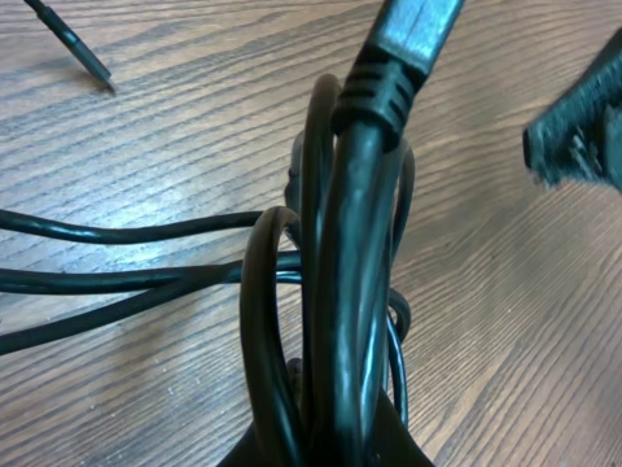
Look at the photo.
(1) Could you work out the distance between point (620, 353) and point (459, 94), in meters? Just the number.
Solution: 0.269
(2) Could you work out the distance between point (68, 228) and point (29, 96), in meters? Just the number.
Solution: 0.067
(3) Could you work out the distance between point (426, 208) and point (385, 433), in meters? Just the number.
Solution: 0.252
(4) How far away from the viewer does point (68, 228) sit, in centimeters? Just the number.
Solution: 19.8
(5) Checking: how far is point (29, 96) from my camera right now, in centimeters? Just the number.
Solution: 20.5
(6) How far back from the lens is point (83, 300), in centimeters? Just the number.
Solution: 19.3
